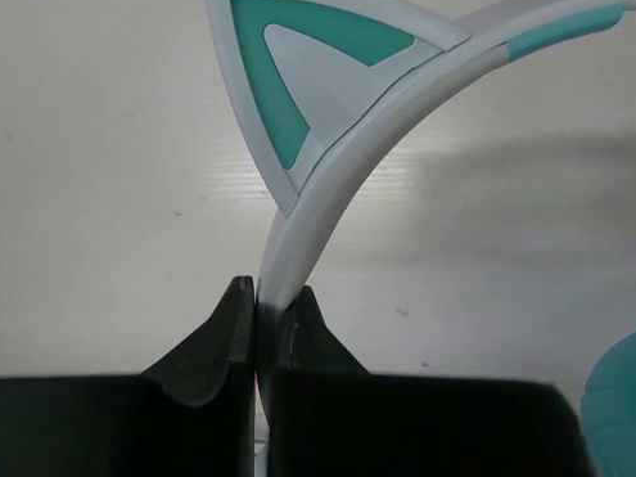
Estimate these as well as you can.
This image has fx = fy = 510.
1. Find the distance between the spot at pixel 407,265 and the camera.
35.8 centimetres.
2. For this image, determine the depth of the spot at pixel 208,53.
38.3 centimetres.
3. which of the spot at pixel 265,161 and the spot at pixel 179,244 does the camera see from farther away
The spot at pixel 179,244.
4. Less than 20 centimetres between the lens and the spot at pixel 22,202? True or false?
False.
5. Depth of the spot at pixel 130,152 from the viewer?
40.6 centimetres.
